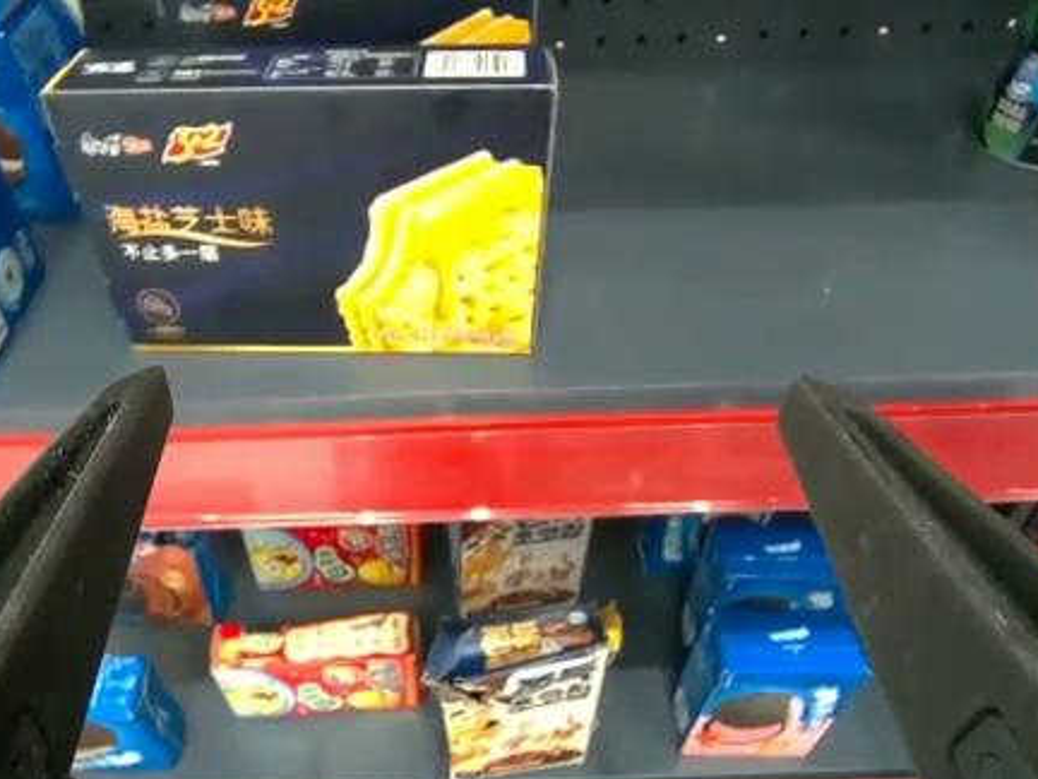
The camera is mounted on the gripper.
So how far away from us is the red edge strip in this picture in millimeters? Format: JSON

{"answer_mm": 270}

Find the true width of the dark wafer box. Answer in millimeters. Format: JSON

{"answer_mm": 98}

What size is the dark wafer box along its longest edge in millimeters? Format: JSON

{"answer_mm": 146}

